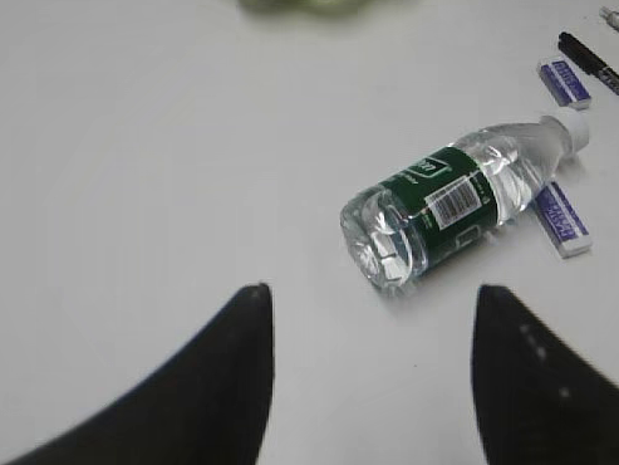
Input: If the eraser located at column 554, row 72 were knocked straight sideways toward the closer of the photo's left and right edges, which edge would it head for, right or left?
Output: right
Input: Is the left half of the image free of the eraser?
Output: yes
